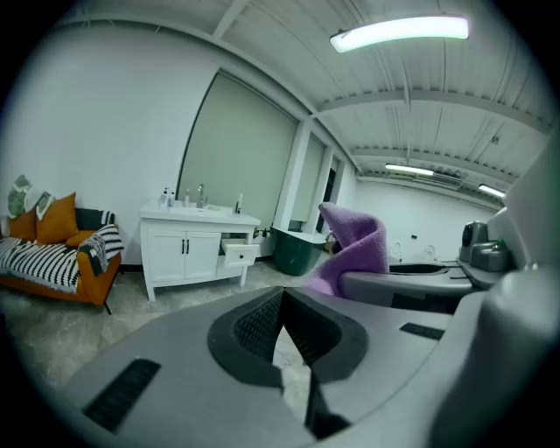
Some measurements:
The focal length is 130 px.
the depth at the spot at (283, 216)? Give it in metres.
2.25

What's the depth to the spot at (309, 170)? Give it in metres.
2.65

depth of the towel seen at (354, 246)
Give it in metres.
0.11

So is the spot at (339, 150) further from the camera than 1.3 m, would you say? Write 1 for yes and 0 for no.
1

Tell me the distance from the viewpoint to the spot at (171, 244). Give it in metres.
0.82

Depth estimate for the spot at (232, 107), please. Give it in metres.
1.32

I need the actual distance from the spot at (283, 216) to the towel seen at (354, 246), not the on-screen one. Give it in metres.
2.15

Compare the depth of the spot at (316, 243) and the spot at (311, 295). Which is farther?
spot at (316, 243)

